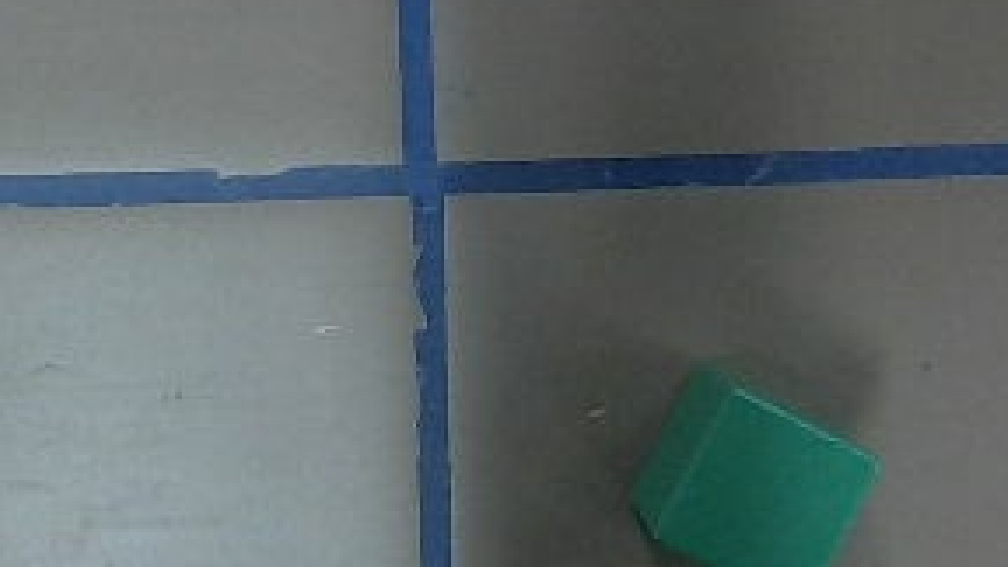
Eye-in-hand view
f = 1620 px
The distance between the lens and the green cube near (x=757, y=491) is 17.9 inches.
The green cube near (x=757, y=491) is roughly 2.3 inches across.
